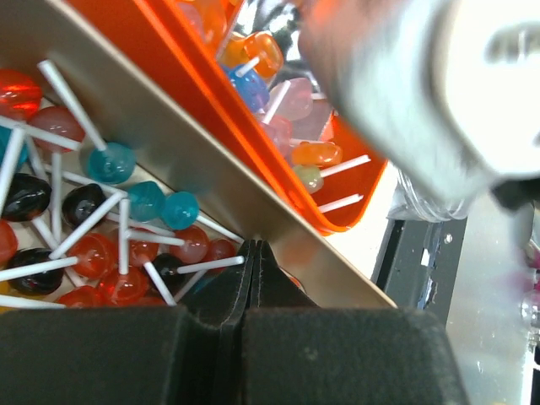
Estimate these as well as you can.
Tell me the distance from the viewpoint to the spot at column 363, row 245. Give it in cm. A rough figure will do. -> Approximately 23 cm
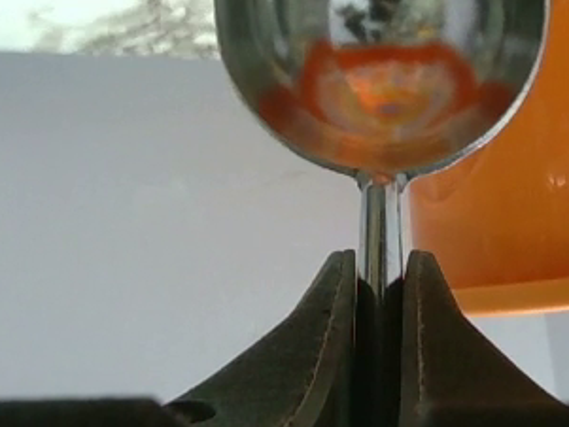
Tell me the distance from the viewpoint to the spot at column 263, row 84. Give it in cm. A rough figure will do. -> Approximately 12 cm
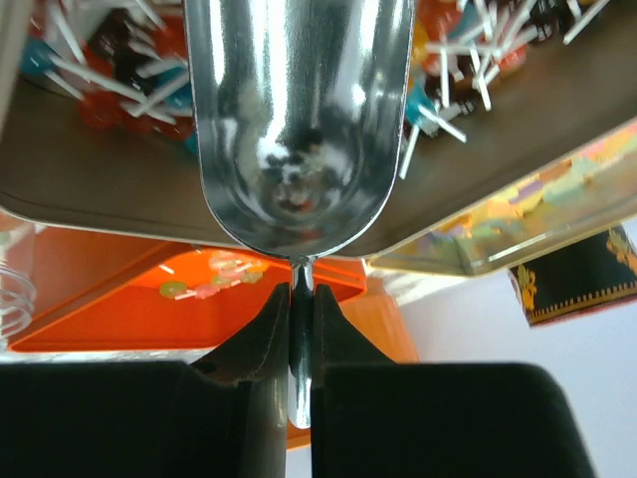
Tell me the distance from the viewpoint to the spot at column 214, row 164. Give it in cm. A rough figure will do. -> Approximately 11 cm
